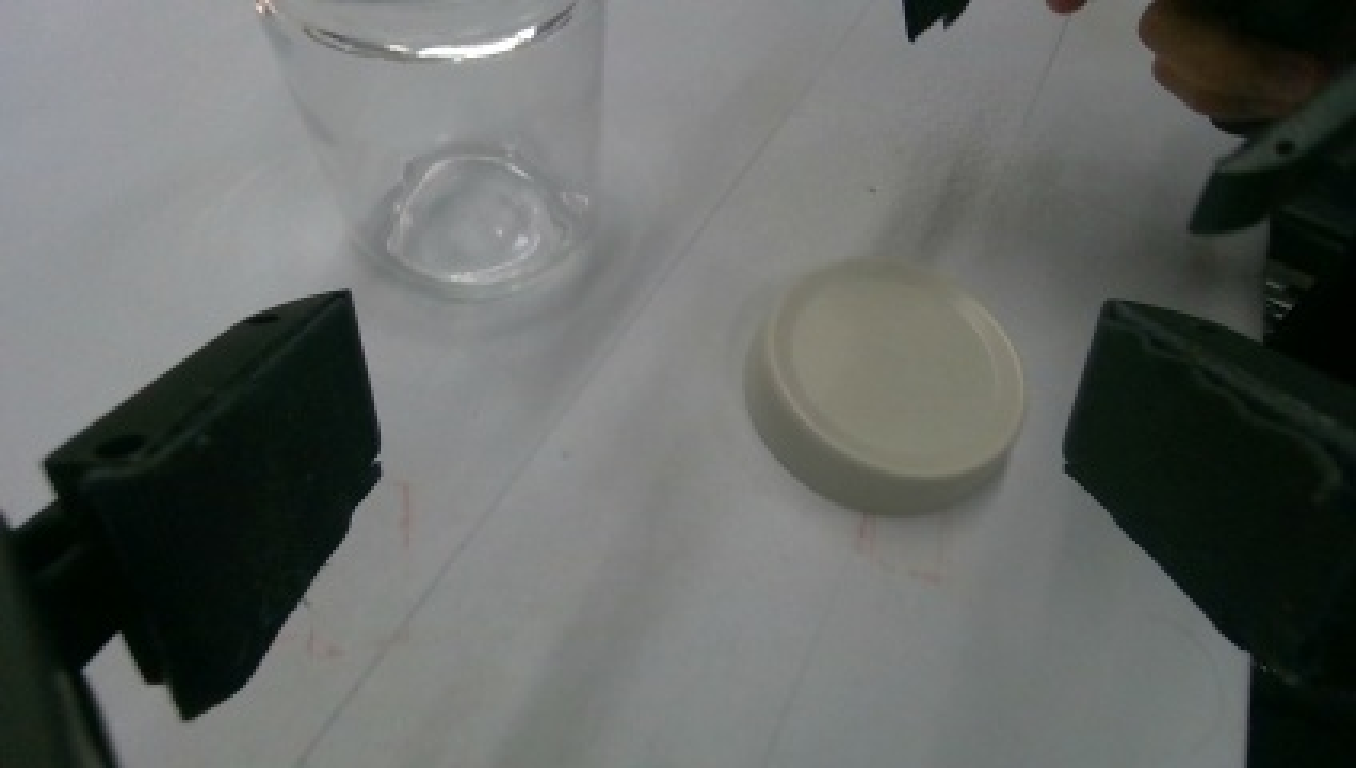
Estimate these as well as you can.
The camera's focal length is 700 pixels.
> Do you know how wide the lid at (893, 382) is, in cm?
Roughly 7.7 cm
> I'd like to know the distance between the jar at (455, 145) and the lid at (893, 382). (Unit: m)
Roughly 0.139 m
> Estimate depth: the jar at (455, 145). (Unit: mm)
Roughly 185 mm
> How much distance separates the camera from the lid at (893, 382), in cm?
Roughly 20.4 cm
